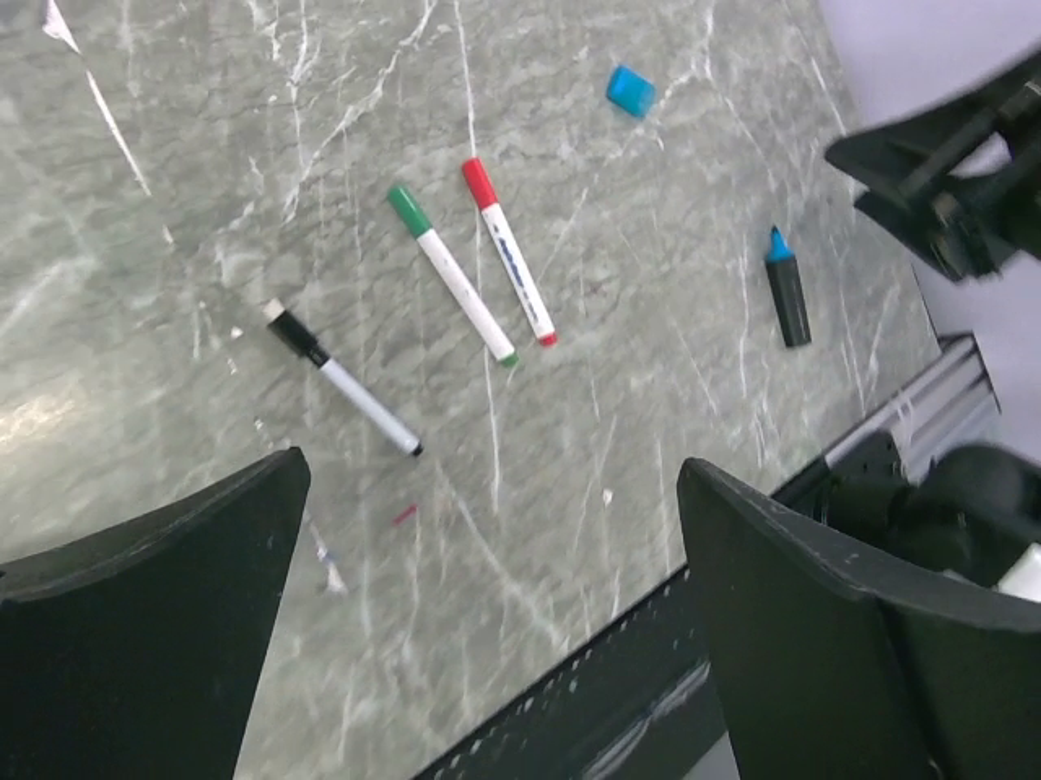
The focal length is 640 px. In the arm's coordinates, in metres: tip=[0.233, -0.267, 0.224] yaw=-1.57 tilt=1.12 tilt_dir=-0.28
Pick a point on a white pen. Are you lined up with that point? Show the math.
White pen: at (283, 324)
Spot straight below the gripper: (308, 482)
Offset right in the image: about -0.020 m
Offset up in the image: about 0.079 m
Image right, in the arm's axes = (cos(yaw), sin(yaw)) = (cos(-1.57), sin(-1.57)) = (0.001, -1.000)
Image up, in the arm's axes = (-sin(yaw), cos(yaw)) = (1.000, 0.001)
Move = offset right * image right + offset up * image up = -0.020 * (0.001, -1.000) + 0.079 * (1.000, 0.001) = (0.079, 0.020) m
Target = tip + move = (0.233, -0.267) + (0.079, 0.020) = (0.312, -0.247) m
Length of the move = sqrt(0.079^2 + 0.020^2) = 0.081 m
Lined up (within 0.02 m)? 0.081 >= 0.02, so no
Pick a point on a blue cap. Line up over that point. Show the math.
Blue cap: at (630, 90)
Spot straight below the gripper: (308, 482)
Offset right in the image: about 0.195 m
Offset up in the image: about 0.279 m
Image right, in the arm's axes = (cos(yaw), sin(yaw)) = (cos(-1.57), sin(-1.57)) = (0.001, -1.000)
Image up, in the arm's axes = (-sin(yaw), cos(yaw)) = (1.000, 0.001)
Move = offset right * image right + offset up * image up = 0.195 * (0.001, -1.000) + 0.279 * (1.000, 0.001) = (0.279, -0.195) m
Target = tip + move = (0.233, -0.267) + (0.279, -0.195) = (0.512, -0.462) m
Length of the move = sqrt(0.279^2 + (-0.195)^2) = 0.340 m
Already lined up (within 0.02 m)? 0.340 >= 0.02, so no
